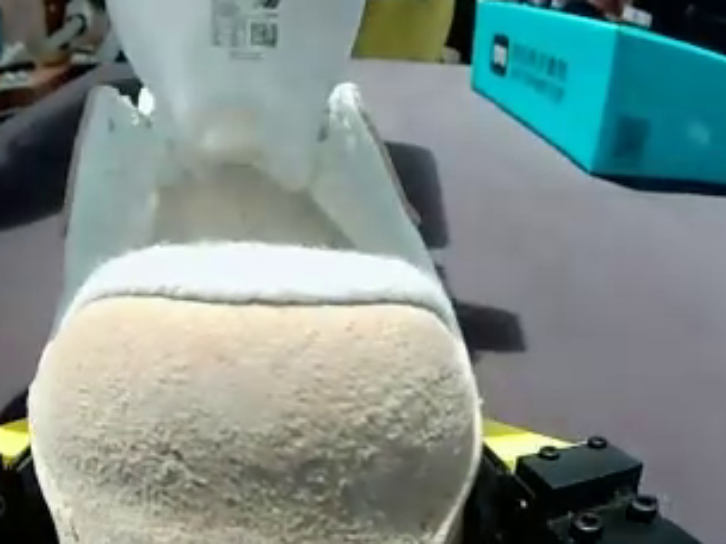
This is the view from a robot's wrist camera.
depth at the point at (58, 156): 15.3 inches.
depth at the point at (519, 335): 9.4 inches.
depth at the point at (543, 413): 7.7 inches.
